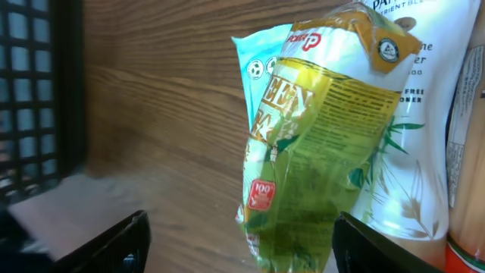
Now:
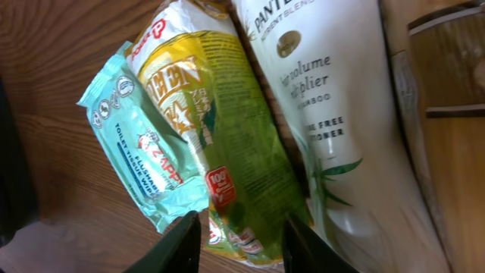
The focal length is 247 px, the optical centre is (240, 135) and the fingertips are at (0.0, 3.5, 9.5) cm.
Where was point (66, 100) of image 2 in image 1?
[156, 57]
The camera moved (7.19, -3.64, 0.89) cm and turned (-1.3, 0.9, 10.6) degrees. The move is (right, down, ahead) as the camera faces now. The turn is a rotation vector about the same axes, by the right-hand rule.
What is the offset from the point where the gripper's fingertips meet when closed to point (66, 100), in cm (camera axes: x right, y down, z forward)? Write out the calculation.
Match in image 1: (156, 57)
Lens distortion: small
With the camera's turn undone = (156, 57) rotated by (1.3, -0.9, -10.6) degrees = (137, 68)
Shift in x = 137 - 66 = 71 px
Pixels from centre = 137 - 240 = -103 px
Depth = (focal length * move right - pixels from centre * move ahead) / shift = (247 * 7.19 - (-103) * 0.89) / 71 = (1775.93 - (-91.67)) / 71 = 1867.6 / 71 = 26.3 cm
Right of the camera ~ -18.8 cm
Down from the camera ~ -3.8 cm
Offset = (right, down, depth) - fingertips = (-18.8, -3.8, 26.3) - (0.0, 3.5, 9.5) = (-18.8, -7.3, 16.8) cm
Between the fingers? no
